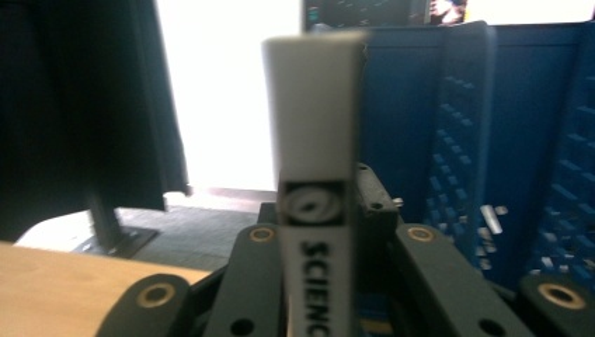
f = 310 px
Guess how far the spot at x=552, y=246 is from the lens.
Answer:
21.1 centimetres from the camera.
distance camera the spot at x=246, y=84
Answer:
I'd say 162.9 centimetres.
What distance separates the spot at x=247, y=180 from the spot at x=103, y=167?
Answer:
74.2 centimetres or so.
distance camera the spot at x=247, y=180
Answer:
The depth is 182.3 centimetres.
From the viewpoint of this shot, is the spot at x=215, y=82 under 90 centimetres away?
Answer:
No.
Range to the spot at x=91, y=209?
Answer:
I'd estimate 136.1 centimetres.
